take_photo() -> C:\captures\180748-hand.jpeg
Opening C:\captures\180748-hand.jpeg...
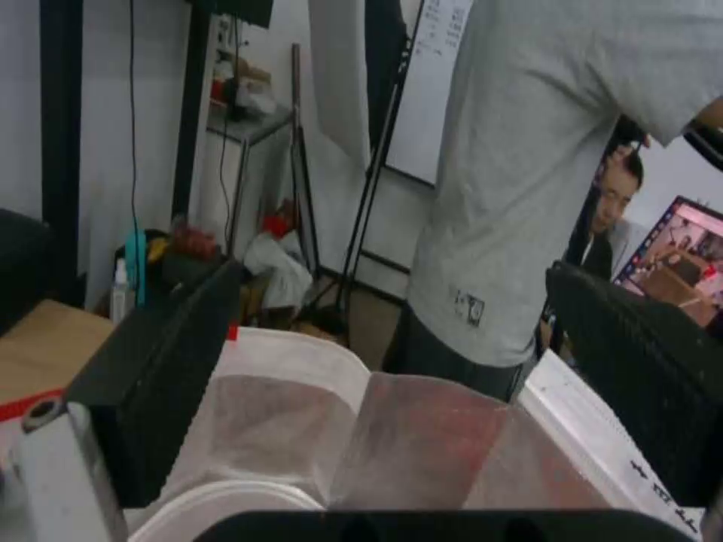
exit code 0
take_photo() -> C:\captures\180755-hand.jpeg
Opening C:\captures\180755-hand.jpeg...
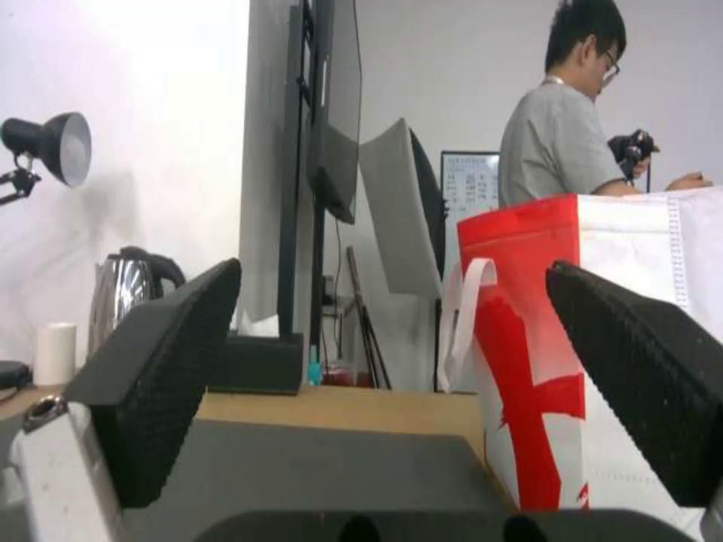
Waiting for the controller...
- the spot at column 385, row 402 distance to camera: 3 feet
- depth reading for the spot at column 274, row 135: 4 feet
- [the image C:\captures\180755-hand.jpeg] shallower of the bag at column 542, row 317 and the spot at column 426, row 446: The bag at column 542, row 317
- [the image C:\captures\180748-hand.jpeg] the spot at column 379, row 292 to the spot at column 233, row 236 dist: 5 feet
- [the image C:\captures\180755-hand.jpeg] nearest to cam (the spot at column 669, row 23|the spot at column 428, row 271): The spot at column 428, row 271
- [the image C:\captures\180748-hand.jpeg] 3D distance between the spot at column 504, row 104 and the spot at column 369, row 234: 7 feet
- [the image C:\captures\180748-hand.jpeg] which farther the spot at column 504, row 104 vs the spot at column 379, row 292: The spot at column 379, row 292
